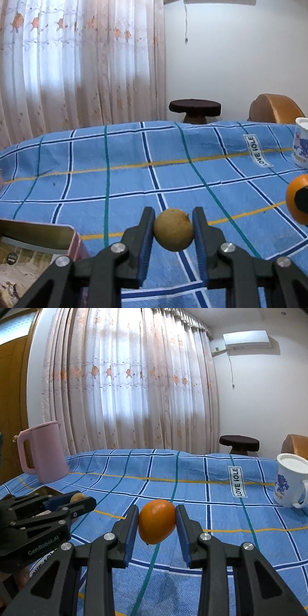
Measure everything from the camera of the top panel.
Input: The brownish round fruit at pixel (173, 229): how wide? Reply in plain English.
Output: The real width of the brownish round fruit at pixel (173, 229) is roughly 2.4 cm.
